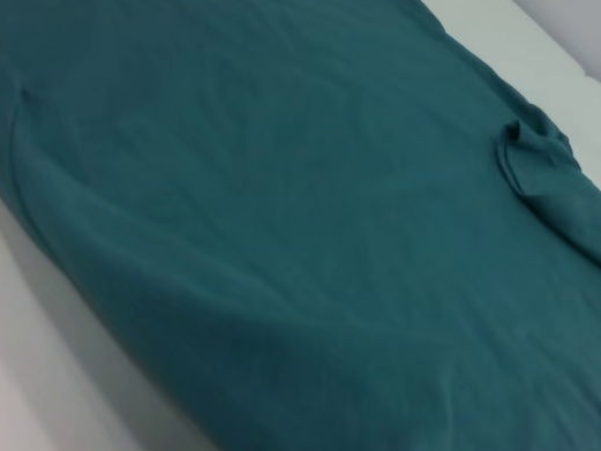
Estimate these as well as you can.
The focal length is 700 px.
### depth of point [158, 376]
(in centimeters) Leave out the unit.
24

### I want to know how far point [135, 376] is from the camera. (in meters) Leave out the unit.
0.23

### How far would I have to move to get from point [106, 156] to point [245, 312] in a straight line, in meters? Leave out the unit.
0.09

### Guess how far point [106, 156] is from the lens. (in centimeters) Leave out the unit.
29

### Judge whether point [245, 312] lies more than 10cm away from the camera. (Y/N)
Y.

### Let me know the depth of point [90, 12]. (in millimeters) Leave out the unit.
372

